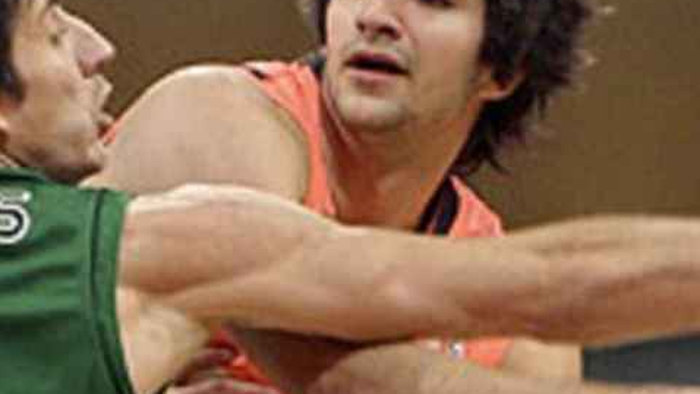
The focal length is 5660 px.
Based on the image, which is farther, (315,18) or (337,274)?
(315,18)

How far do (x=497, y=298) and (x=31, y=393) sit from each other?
0.61m

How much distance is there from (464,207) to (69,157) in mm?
1996

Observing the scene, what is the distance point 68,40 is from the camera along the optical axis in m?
7.26

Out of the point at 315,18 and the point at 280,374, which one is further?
the point at 315,18

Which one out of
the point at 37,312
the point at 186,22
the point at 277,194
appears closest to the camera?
the point at 37,312

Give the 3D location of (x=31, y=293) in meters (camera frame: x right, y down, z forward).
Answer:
(-0.37, 0.11, 6.63)

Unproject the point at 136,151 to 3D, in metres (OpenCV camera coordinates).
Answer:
(-0.31, -0.07, 8.32)

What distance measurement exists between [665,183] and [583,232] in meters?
11.0

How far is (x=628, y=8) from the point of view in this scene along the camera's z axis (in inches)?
703

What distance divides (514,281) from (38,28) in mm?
744

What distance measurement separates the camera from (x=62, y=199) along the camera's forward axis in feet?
22.2

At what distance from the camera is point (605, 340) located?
23.0ft

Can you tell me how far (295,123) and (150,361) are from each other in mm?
1939

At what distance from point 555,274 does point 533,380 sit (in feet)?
1.78

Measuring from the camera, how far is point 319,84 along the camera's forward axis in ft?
29.0

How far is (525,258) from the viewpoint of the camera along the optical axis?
6.87m

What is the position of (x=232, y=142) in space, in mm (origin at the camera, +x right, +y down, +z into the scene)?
(-173, -79, 8299)

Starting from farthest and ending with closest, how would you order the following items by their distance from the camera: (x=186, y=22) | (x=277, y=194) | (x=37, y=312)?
1. (x=186, y=22)
2. (x=277, y=194)
3. (x=37, y=312)

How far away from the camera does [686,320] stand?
269 inches

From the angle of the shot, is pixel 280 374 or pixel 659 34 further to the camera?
pixel 659 34

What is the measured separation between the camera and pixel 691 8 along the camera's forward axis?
58.7 feet

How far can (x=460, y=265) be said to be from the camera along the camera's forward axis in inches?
269
